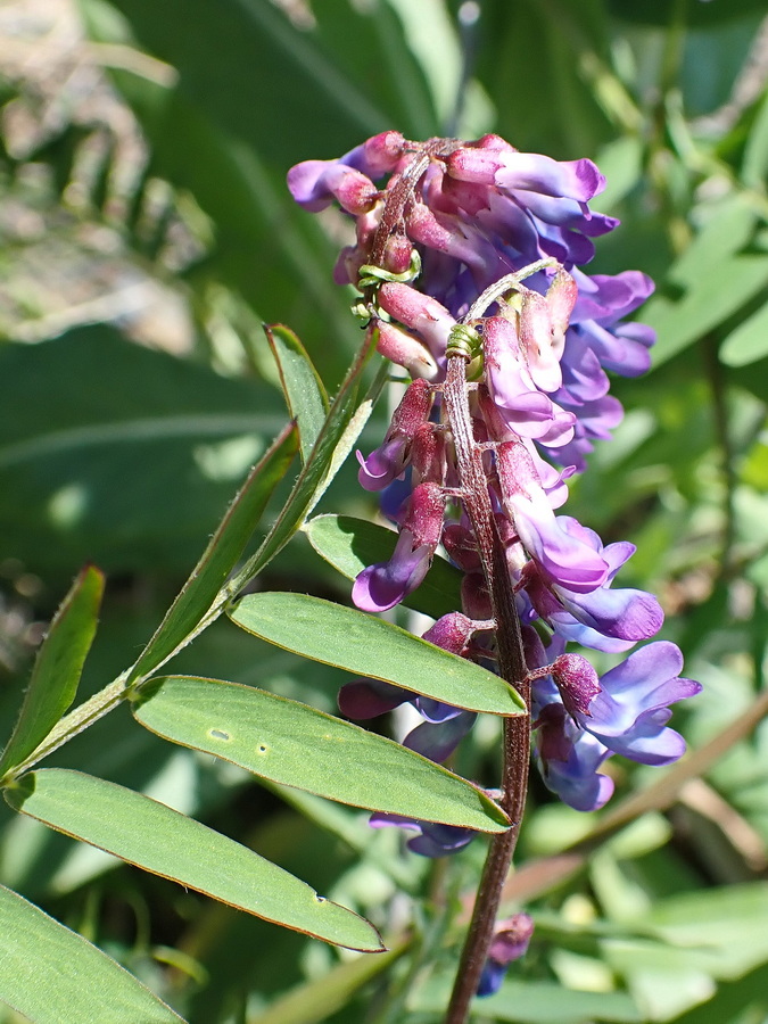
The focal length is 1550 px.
Give me a length estimate for the green leaflet at (182, 853).
Approx. 0.026 m.
Not the pixel distance, the real one: how far is the pink unopened bud at (539, 341) from the green leaflet at (182, 853)?
Approx. 0.042 m.
